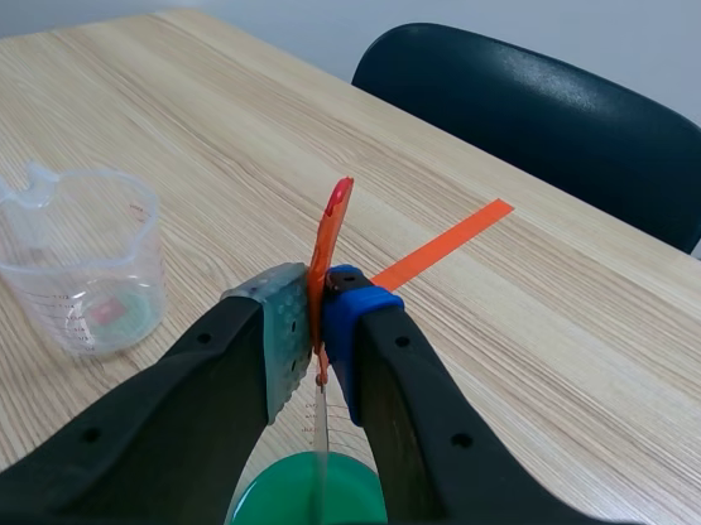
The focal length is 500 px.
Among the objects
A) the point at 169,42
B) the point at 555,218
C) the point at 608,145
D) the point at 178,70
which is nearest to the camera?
the point at 555,218

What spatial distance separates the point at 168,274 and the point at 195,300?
0.119ft

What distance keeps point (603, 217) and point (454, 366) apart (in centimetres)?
23.4

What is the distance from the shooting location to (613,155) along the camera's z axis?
0.474 meters

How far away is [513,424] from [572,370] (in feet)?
0.209

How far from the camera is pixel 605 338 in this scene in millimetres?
339

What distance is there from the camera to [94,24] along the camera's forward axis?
0.732m

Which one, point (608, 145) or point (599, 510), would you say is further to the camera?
point (608, 145)

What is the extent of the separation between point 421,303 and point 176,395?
29.5 centimetres

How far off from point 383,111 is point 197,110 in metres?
0.209

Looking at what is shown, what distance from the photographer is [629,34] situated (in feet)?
2.936

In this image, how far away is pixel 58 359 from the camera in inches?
12.30

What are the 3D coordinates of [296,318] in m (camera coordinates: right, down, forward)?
(-0.013, 0.013, 0.116)

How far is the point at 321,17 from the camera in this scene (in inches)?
32.65

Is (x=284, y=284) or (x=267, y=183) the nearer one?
(x=284, y=284)

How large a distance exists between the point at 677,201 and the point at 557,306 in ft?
0.587

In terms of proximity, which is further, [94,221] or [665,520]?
[94,221]

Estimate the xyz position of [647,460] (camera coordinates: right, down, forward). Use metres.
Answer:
(0.171, 0.114, 0.274)

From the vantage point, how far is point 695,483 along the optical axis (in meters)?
0.264

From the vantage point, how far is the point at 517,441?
0.919ft

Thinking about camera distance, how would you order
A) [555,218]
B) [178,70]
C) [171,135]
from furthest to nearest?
[178,70] → [171,135] → [555,218]

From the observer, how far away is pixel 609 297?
14.54 inches

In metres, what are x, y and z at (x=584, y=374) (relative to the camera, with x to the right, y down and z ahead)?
(0.153, 0.073, 0.316)
